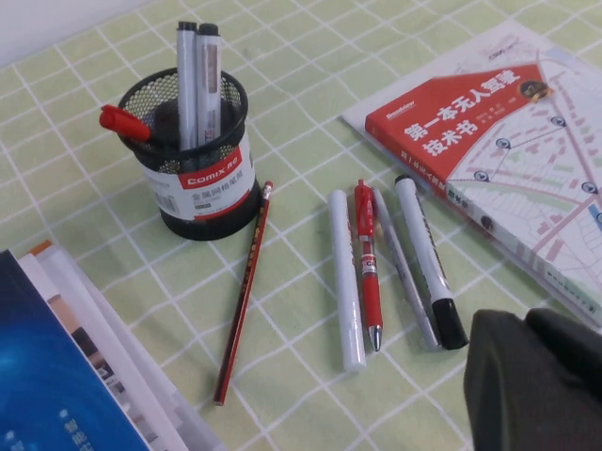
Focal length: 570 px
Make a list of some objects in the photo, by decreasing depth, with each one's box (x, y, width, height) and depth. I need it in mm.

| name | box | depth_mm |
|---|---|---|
| red and white book | [343, 22, 259, 305] | 462 |
| red pen | [355, 179, 28, 172] | 437 |
| black mesh pen holder | [119, 68, 142, 173] | 400 |
| white marker | [196, 23, 26, 122] | 383 |
| white marker | [177, 22, 21, 128] | 382 |
| silver pen | [372, 188, 69, 163] | 374 |
| white marker | [328, 190, 38, 182] | 369 |
| white marker | [395, 176, 73, 174] | 366 |
| red marker | [99, 105, 69, 43] | 350 |
| white book | [19, 244, 208, 207] | 336 |
| blue book | [0, 251, 149, 200] | 332 |

